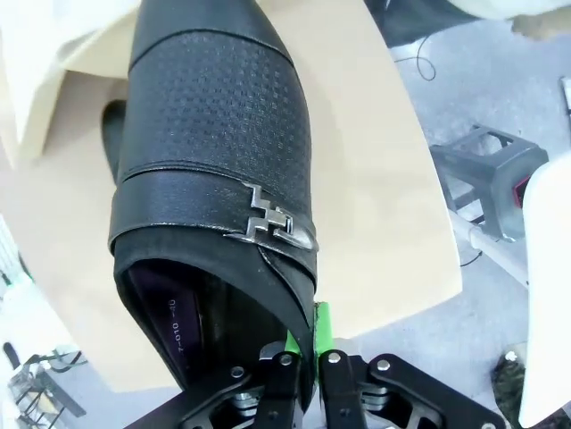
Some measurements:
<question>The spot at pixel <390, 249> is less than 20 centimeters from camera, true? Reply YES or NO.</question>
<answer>NO</answer>
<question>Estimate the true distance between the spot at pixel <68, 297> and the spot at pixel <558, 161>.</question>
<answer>71.5 centimeters</answer>
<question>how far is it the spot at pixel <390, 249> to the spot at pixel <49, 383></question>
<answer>271.0 centimeters</answer>
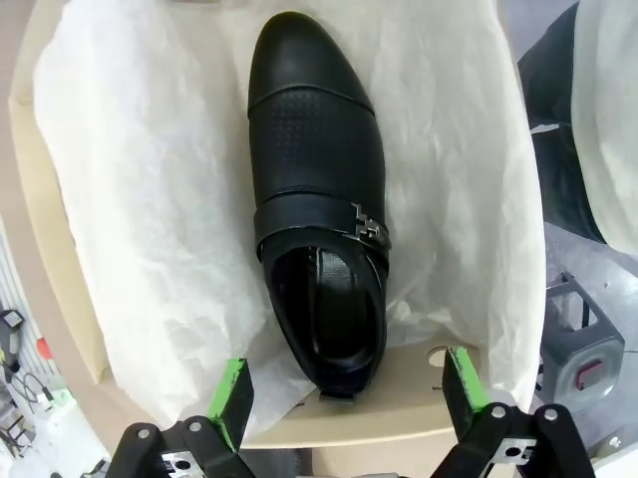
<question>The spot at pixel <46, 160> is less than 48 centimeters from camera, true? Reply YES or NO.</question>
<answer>YES</answer>
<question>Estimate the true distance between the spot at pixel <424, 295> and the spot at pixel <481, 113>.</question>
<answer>17.3 centimeters</answer>
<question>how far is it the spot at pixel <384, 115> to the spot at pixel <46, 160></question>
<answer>34.1 centimeters</answer>
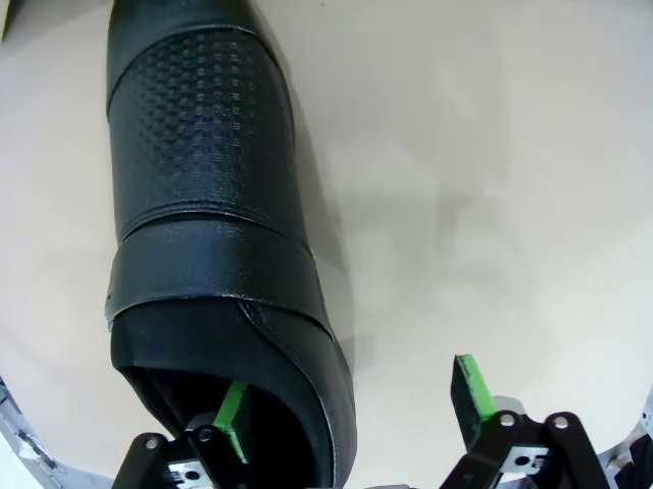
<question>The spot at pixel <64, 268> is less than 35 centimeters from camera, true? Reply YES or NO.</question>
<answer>YES</answer>
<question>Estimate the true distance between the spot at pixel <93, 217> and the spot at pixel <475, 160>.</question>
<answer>21.2 centimeters</answer>
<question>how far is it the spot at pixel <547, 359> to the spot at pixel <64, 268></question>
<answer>31.4 centimeters</answer>
